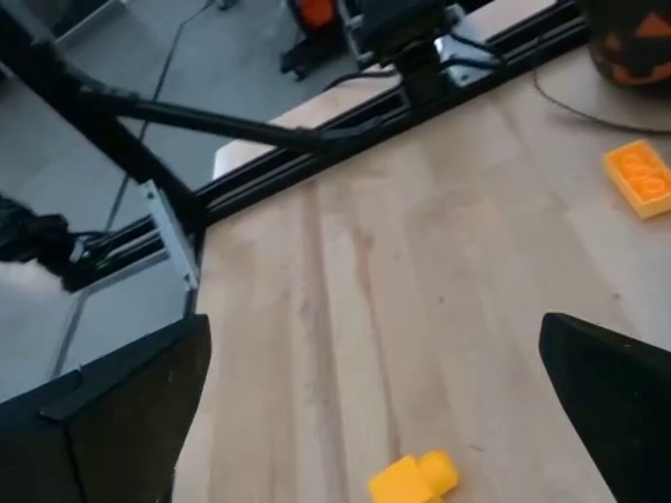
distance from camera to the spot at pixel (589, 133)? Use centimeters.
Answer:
Close to 43.4cm.
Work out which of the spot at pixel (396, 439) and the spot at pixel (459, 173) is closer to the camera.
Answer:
Should be the spot at pixel (396, 439).
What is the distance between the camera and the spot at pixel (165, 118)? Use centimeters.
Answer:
About 52.3cm.
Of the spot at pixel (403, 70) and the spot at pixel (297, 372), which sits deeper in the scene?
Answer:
The spot at pixel (403, 70) is the farther one.
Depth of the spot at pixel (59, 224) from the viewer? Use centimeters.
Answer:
Somewhere near 69.7cm.
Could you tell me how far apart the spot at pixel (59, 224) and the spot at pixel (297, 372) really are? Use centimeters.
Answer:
Around 50.2cm.
